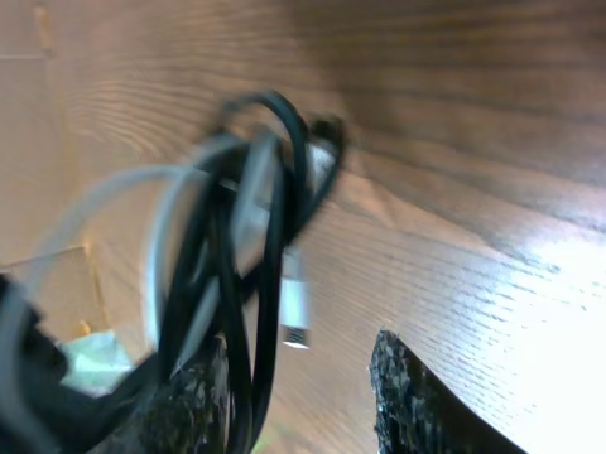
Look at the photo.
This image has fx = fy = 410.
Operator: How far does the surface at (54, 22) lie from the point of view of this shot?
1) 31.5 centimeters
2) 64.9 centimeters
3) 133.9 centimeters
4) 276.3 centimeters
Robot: 2
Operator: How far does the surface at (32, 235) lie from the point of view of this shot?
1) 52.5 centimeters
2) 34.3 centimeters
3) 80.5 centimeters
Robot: 3
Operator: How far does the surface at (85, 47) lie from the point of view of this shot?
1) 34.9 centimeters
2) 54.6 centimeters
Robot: 2
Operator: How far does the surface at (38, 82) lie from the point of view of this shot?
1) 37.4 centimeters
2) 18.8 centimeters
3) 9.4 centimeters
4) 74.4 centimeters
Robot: 4
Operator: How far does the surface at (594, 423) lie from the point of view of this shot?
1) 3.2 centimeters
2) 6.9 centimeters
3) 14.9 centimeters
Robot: 3
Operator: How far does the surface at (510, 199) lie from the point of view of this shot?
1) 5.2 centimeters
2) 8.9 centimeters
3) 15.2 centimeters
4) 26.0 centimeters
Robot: 3
